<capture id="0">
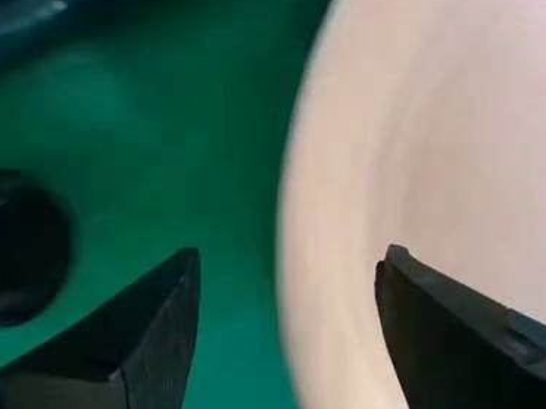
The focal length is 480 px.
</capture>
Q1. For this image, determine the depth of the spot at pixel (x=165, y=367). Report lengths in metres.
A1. 0.077m

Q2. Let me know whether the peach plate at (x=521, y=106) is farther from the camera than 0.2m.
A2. No

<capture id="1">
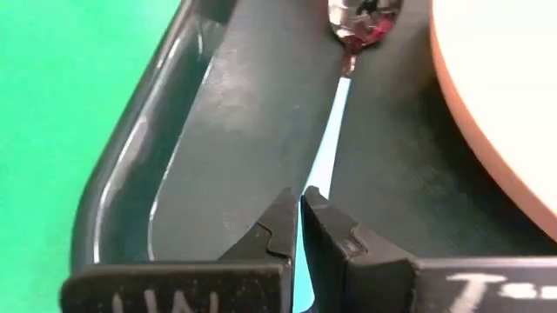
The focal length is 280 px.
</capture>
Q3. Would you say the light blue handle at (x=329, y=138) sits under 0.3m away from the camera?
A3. Yes

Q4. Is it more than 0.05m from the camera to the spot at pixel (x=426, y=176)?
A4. Yes

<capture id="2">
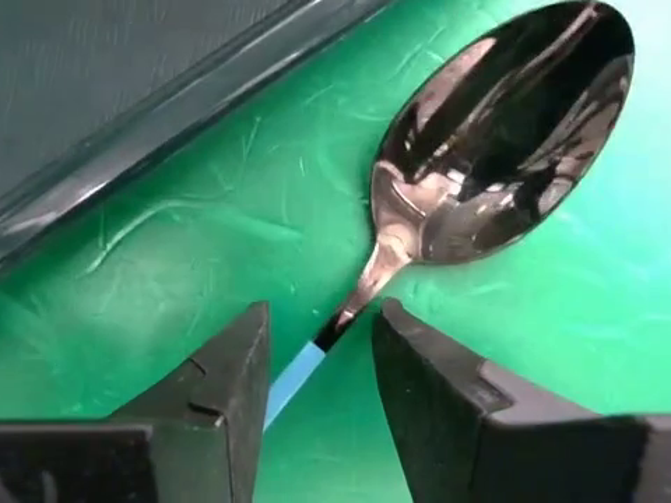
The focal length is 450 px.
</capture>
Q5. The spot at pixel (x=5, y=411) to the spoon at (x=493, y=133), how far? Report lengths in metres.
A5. 0.131m

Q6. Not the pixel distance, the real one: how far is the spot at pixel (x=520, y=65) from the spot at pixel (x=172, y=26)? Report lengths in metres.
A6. 0.084m

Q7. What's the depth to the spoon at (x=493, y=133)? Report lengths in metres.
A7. 0.109m

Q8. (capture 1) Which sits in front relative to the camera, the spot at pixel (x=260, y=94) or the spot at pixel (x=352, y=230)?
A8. The spot at pixel (x=352, y=230)

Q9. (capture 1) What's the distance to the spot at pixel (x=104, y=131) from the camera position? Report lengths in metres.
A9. 0.154m

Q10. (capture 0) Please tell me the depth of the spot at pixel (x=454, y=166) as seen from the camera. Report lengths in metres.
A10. 0.145m

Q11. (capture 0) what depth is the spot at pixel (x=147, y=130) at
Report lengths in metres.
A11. 0.134m

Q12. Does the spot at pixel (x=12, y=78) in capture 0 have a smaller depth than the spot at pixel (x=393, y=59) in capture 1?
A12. Yes

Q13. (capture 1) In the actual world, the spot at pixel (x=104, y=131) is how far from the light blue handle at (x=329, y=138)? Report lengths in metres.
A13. 0.121m

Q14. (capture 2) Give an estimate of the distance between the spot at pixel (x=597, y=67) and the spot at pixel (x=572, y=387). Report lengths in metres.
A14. 0.075m

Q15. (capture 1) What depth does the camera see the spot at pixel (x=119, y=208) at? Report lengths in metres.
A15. 0.118m

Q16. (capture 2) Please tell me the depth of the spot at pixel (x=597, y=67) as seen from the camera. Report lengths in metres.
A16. 0.106m

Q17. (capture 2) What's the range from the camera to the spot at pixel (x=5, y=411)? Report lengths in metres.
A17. 0.099m

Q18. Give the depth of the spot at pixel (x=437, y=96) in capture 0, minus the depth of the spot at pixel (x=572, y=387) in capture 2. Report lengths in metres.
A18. 0.020m

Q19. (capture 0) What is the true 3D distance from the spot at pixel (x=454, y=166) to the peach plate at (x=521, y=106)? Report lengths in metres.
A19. 0.026m

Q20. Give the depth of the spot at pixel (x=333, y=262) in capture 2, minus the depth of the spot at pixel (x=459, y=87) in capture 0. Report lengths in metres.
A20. -0.028m

